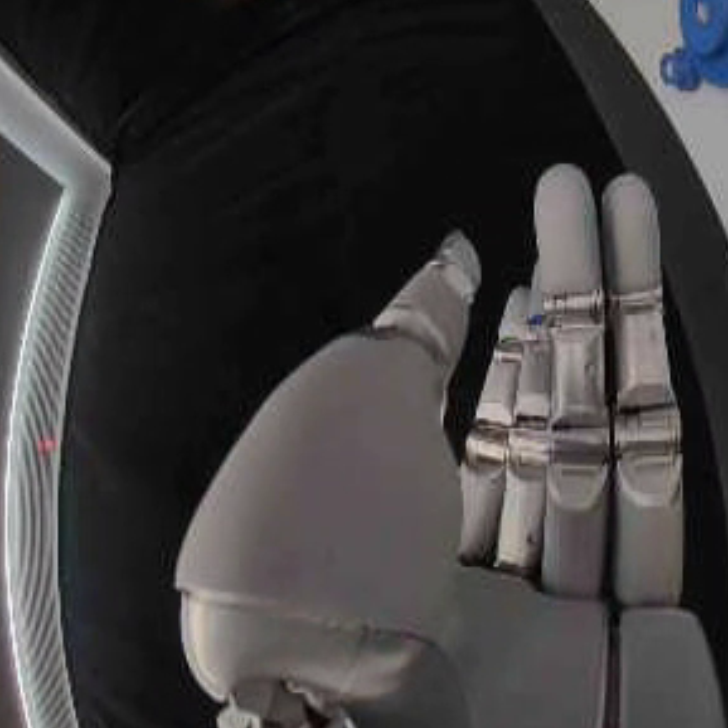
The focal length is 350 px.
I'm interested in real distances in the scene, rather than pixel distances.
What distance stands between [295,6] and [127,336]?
1178 mm

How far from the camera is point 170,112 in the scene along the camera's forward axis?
134.8 cm

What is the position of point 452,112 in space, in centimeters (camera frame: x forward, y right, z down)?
(79.1, 21.2, -53.0)

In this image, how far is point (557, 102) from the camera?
0.689m

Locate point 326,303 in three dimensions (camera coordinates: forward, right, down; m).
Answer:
(0.799, -0.088, -0.111)

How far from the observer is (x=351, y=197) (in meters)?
0.839

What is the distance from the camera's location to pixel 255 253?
3.033 ft

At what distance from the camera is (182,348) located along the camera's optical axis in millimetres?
964

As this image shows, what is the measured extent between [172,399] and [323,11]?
1243 millimetres

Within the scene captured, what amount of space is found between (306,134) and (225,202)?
0.306 metres

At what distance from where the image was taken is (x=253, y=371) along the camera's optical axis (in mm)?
842

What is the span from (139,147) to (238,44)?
66.2 cm

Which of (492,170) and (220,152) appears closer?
(492,170)

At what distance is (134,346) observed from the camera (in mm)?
1065

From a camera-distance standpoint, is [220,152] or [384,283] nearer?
[384,283]

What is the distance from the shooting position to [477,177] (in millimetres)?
723

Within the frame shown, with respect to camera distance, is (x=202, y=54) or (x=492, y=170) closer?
(x=492, y=170)

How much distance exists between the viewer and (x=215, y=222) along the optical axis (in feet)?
3.367

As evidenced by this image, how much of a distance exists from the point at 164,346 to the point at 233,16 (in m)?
1.074

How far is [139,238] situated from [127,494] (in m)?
0.772

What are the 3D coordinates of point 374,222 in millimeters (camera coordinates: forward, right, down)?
(797, 19, -268)
